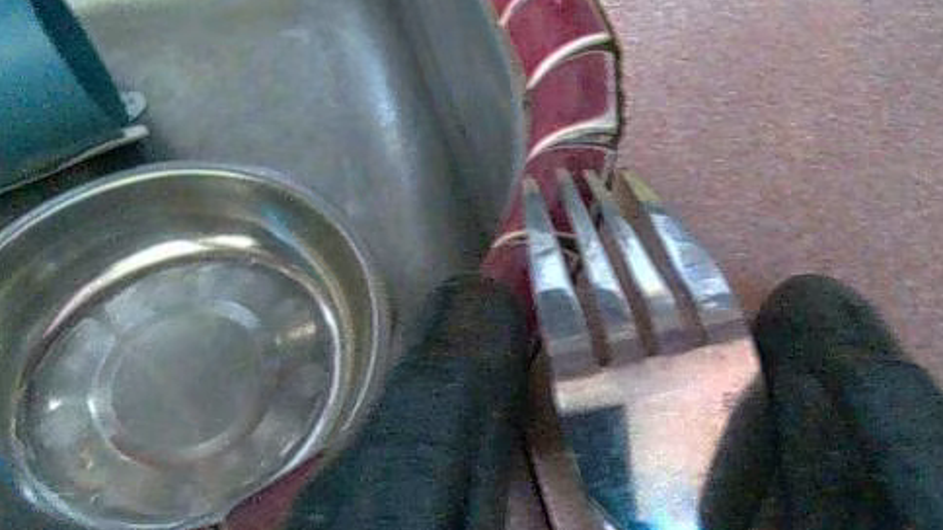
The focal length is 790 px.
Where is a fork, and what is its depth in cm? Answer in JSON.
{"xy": [657, 384], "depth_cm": 9.1}
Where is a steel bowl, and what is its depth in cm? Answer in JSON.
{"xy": [172, 330], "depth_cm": 26.1}
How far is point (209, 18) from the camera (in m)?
0.34
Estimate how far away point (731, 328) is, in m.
0.10
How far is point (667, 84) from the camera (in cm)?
13.3
